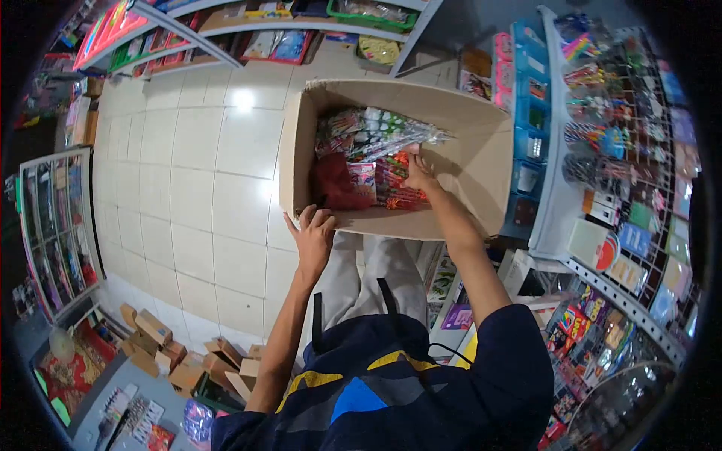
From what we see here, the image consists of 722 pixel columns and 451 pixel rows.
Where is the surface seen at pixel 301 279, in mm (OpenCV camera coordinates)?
(-102, 99, 442)

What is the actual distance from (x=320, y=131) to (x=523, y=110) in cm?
66.9

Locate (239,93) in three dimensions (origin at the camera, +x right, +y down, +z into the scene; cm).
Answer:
(-64.5, -76.9, 103.1)

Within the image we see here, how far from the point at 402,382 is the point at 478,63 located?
1.376 metres

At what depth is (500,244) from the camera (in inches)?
32.56

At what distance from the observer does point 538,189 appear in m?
0.618

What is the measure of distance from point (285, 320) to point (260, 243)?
3.306ft

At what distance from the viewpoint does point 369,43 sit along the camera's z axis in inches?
33.43

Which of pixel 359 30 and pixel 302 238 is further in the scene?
pixel 359 30

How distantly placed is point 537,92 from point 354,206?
2.575ft

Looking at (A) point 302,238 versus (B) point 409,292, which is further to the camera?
(B) point 409,292

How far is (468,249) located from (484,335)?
0.157m

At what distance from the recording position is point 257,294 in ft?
4.635

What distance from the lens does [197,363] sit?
1418 mm

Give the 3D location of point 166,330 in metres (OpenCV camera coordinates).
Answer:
(-1.707, 0.921, 1.446)

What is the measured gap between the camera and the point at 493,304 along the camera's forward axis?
0.245 m

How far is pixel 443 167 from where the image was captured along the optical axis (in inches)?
30.08

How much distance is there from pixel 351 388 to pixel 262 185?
3.844 feet

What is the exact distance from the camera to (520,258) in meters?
0.574

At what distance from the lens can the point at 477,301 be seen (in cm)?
26.9
